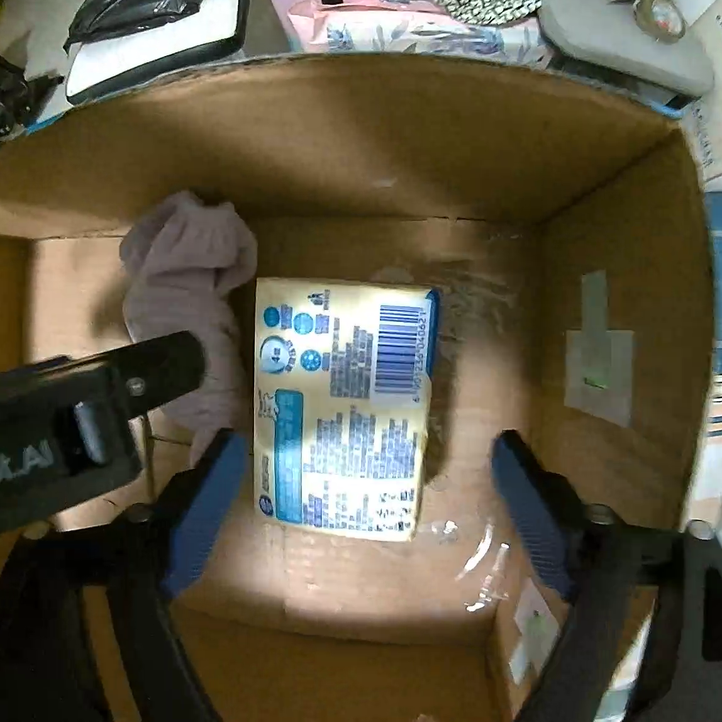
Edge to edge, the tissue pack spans 58 mm.
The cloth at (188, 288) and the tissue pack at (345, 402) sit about 72 mm from each other.
